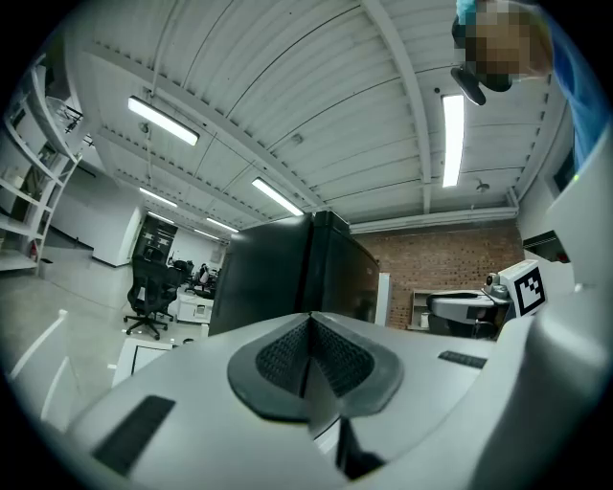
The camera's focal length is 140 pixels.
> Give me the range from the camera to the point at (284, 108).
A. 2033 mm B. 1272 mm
B
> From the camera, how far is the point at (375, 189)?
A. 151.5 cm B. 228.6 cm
B
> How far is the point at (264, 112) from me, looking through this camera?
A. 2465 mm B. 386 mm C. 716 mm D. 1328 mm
D
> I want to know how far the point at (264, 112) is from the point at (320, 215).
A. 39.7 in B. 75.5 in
B
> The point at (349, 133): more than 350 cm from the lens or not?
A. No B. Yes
A
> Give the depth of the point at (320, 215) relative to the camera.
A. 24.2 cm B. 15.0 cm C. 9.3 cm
A
